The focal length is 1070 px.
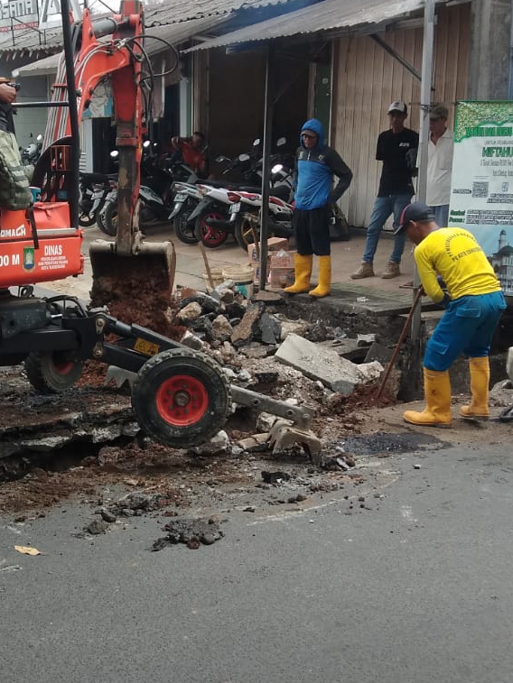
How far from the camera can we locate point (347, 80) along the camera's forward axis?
15.2 m

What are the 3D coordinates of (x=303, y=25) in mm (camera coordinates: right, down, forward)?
(514, -3502, 11962)

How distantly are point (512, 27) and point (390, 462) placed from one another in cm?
591

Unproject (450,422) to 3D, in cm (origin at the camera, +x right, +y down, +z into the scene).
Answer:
(134, 57, 760)

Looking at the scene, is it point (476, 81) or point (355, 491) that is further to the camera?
point (476, 81)

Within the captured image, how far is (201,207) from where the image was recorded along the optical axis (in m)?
15.0

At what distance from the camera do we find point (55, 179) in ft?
20.7

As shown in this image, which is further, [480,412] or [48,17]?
[48,17]

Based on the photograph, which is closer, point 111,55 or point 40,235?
point 40,235

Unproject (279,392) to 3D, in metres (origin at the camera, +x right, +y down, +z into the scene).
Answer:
(0.17, 0.39, 8.15)

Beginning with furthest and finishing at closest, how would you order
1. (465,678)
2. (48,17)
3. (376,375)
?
(48,17)
(376,375)
(465,678)

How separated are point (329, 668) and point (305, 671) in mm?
92

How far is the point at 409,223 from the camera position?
25.2 feet

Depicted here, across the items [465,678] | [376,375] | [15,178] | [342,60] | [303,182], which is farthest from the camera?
[342,60]

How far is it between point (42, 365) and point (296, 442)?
176cm

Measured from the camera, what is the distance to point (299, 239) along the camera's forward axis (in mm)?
11028

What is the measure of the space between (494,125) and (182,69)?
1022cm

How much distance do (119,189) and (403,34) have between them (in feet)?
24.9

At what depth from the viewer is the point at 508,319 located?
1047 centimetres

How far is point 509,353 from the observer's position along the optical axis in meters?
8.84

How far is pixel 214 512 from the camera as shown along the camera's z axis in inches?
218

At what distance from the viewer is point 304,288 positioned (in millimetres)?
11208

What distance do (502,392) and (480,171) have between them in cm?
226
